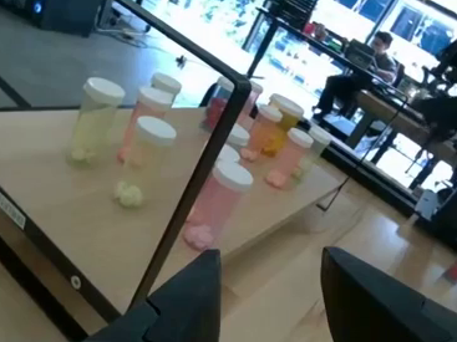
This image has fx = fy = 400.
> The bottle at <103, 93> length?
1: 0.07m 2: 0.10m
1
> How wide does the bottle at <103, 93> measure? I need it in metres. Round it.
0.02m
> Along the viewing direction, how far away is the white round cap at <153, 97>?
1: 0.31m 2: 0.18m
1
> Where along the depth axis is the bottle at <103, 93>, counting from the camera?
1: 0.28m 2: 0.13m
1
